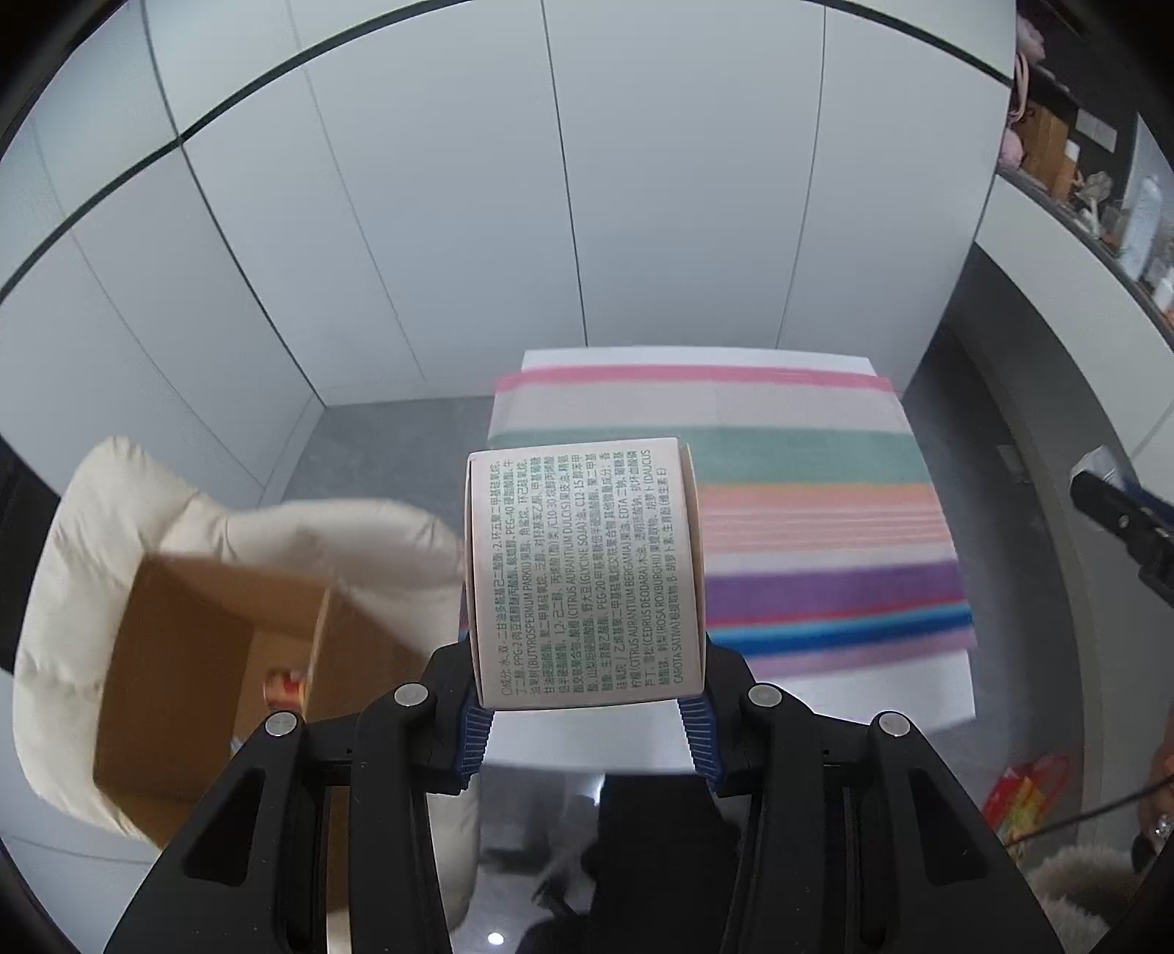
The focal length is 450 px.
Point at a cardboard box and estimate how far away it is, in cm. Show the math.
Position in the image: (585, 568)
Endpoints: (575, 445), (593, 704)
Size in the image = sqrt((593 - 575)^2 + (704 - 445)^2) = 260 px
True size: about 5.1 cm
Depth = focal length * true size / size in the image = 450 * 5.1 / 260 = 8.8 cm
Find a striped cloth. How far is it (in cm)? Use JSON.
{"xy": [825, 534], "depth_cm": 44.6}
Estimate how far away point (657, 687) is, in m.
0.080
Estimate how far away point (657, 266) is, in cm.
85.0
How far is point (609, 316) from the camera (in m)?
0.977
